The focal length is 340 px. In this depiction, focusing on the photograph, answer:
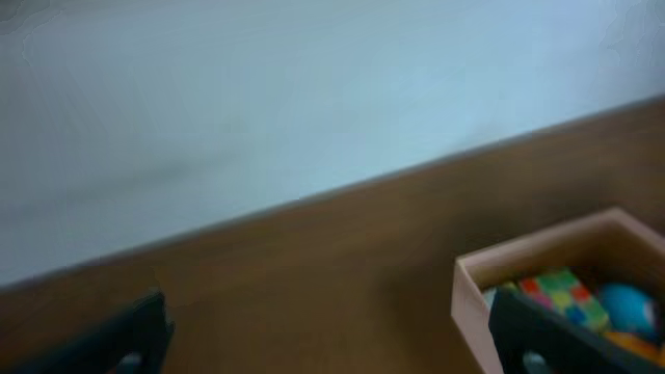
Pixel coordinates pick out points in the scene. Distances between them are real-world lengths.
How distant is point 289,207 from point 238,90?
0.730 feet

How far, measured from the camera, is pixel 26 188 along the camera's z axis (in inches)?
19.60

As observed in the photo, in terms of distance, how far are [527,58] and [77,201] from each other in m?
0.767

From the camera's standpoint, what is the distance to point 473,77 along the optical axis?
559 mm

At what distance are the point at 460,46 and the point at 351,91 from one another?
185mm

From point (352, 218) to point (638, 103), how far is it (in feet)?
2.064

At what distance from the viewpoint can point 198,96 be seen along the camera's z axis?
1.572 feet

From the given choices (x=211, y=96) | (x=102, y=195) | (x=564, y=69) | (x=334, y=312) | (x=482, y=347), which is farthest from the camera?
(x=564, y=69)

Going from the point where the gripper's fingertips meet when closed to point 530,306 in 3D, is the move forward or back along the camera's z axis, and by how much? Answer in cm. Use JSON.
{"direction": "back", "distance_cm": 1.7}

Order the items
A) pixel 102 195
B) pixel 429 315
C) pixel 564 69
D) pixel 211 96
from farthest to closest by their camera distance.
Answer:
pixel 564 69
pixel 102 195
pixel 211 96
pixel 429 315

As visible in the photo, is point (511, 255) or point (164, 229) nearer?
point (511, 255)

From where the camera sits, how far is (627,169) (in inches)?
20.94

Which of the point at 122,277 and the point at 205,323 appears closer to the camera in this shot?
the point at 205,323

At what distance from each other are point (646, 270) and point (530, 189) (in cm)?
21.7

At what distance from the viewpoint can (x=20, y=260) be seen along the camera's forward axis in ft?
1.844

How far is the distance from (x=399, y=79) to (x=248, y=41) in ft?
0.766

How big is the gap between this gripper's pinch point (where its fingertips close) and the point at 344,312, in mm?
357

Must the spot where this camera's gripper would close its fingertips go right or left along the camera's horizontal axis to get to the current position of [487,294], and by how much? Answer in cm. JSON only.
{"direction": "right", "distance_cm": 16.1}

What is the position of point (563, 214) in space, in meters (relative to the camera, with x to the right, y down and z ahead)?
(0.333, 0.039, 0.485)

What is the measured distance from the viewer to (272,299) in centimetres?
46.5

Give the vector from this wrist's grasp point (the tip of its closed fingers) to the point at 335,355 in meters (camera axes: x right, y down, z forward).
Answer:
(0.002, 0.160, 0.292)

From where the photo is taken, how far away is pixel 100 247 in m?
0.584

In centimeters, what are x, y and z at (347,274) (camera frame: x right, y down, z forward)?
(1.9, 12.2, 47.3)

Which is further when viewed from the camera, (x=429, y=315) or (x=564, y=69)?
(x=564, y=69)

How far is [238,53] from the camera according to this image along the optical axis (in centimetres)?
45.9

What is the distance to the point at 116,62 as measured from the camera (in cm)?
43.4

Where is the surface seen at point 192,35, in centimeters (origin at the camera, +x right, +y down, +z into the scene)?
(-18.4, -19.8, 43.6)
